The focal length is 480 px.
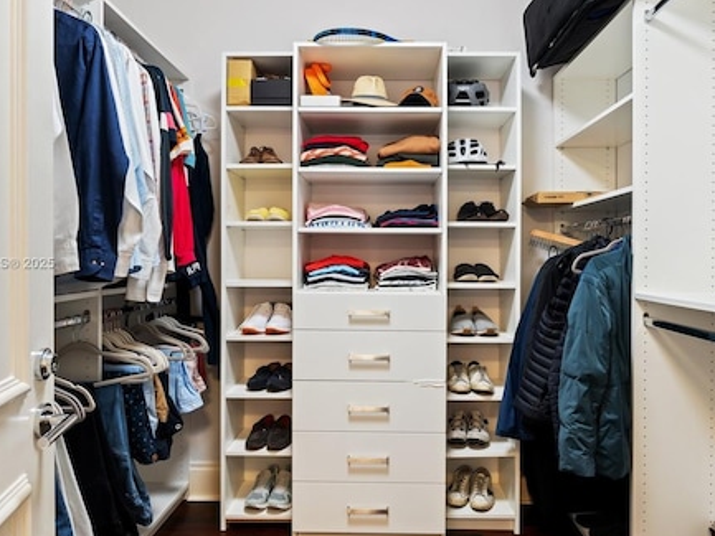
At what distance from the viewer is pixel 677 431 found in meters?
1.42

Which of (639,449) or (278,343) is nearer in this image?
(639,449)

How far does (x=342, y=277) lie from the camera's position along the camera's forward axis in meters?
2.01

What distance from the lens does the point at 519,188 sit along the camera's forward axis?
76.9 inches

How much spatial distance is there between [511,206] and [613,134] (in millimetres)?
493

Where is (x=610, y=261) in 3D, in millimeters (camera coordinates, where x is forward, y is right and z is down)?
(1495, 798, -21)

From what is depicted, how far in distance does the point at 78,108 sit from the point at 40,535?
1.02 meters

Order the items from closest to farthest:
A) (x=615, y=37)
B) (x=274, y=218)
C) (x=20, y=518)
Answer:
(x=20, y=518) → (x=615, y=37) → (x=274, y=218)

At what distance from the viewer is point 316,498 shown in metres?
1.91

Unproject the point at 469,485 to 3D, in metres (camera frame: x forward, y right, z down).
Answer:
(2.09, 0.49, 0.95)

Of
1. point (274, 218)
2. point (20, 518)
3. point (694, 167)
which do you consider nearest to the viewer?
point (20, 518)

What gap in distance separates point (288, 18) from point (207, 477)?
220cm

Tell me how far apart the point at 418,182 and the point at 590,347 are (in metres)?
1.10

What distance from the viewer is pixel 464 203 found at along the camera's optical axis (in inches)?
85.4

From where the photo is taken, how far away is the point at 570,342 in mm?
1435

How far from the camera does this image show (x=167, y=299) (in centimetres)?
221

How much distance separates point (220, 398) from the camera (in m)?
2.20

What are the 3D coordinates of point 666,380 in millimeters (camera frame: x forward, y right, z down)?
(1419, 927, 336)

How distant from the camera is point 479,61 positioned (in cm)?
203

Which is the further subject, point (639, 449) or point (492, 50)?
point (492, 50)

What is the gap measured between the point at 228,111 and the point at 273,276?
2.51 ft

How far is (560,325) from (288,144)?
1446mm

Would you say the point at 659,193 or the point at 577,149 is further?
the point at 577,149
